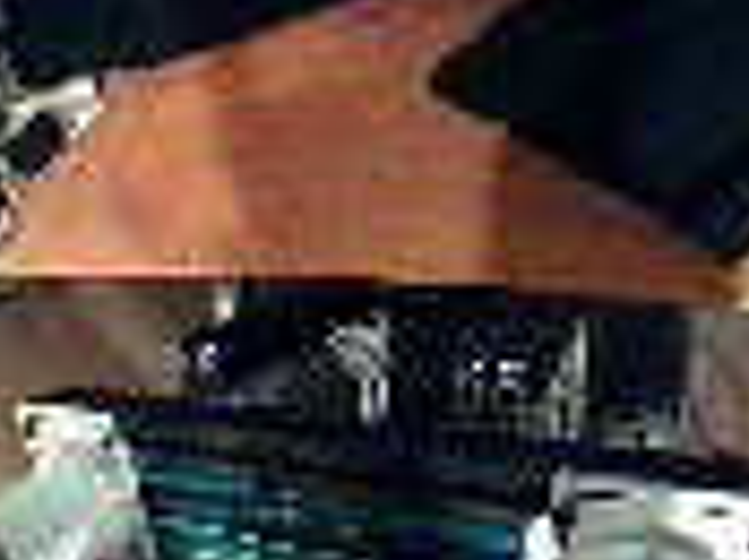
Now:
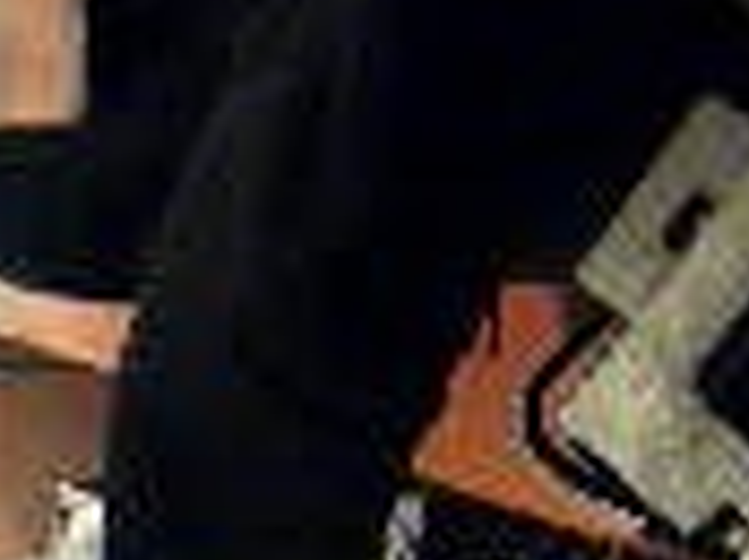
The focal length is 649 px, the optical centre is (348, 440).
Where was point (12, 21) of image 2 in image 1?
out of view
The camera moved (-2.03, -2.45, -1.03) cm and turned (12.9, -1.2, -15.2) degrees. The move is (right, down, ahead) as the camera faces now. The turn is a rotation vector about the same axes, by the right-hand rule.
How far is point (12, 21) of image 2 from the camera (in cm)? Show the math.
Match in image 1: out of view, so can't triangulate
Depth by eye ≈ 51.0 cm
